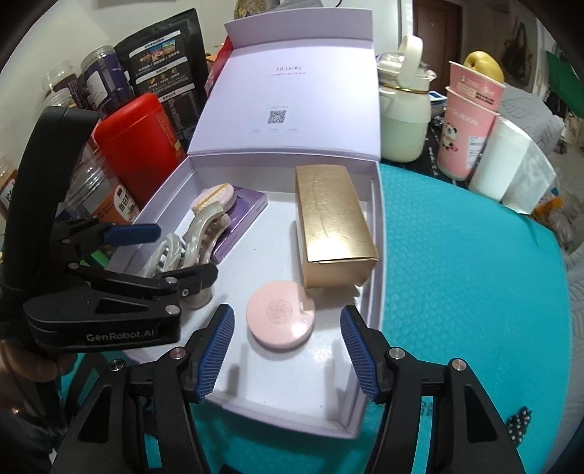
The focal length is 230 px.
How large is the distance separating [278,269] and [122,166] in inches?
9.04

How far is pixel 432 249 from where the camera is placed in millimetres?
191

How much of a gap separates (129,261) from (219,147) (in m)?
0.16

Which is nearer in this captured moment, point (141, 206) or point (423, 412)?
point (423, 412)

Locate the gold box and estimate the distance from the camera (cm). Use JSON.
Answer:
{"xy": [334, 230], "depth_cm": 14.2}

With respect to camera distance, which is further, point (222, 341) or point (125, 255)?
point (125, 255)

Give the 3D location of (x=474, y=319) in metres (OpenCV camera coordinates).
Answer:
(0.171, 0.065, 0.144)

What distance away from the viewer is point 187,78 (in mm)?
237

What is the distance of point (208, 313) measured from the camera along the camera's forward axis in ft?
0.60

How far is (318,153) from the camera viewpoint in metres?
0.21

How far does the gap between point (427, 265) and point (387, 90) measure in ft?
0.70

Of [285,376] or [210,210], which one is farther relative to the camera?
[210,210]

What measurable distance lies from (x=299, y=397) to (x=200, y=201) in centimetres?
20.9

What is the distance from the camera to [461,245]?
0.19 meters

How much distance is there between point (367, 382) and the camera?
0.07 m

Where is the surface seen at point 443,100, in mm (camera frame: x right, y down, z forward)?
(357, -340, 337)

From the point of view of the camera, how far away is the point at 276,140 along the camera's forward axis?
0.21m

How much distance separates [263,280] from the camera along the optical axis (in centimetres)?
19.6

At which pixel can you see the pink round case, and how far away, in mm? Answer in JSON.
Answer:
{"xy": [280, 315], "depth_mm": 152}
